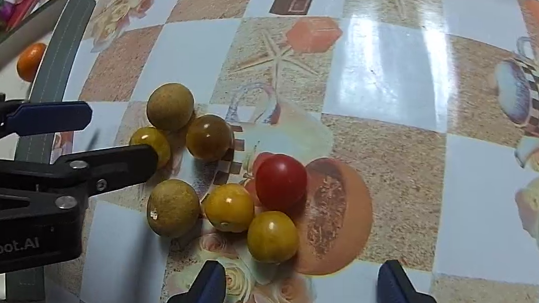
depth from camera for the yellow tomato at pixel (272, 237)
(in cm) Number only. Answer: 12.0
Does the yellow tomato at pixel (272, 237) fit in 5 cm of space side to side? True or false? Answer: true
